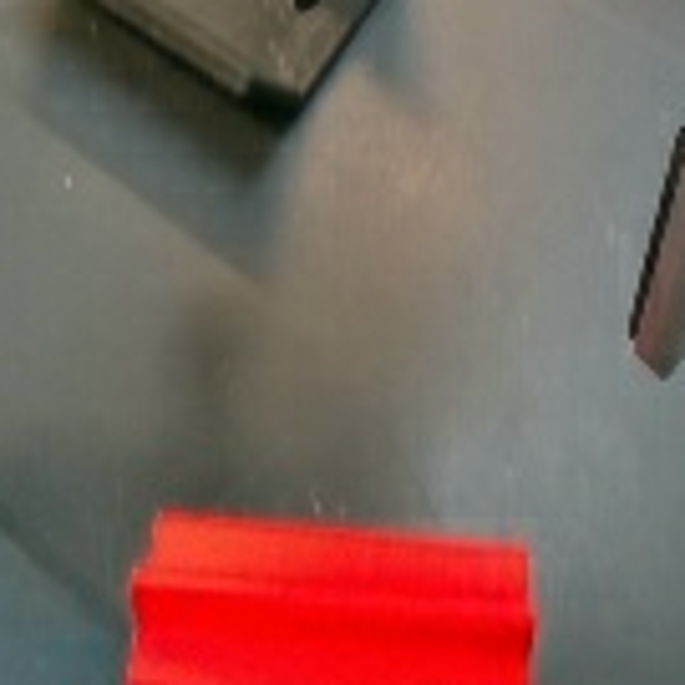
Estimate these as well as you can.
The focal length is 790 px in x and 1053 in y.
Can you tell how far pixel (596, 256) is from the camera?
A. 0.271 m
B. 1.298 m
C. 0.124 m
D. 0.593 m
A
What's farther from the viewpoint: pixel (322, 210) or pixel (261, 540)?
A. pixel (261, 540)
B. pixel (322, 210)
B
Guess how far pixel (337, 520) is from the lens.
A. 0.515 m
B. 0.353 m
C. 0.242 m
C
does the camera sit more than 0.5 m from pixel (306, 63)
A. No
B. Yes
A
What is the distance between pixel (306, 63) and pixel (596, 256), measured point to point?
A. 0.122 m
B. 0.064 m
A
Which is closer to the camera if you compare pixel (332, 550) and pixel (175, 225)?
A. pixel (332, 550)
B. pixel (175, 225)
A
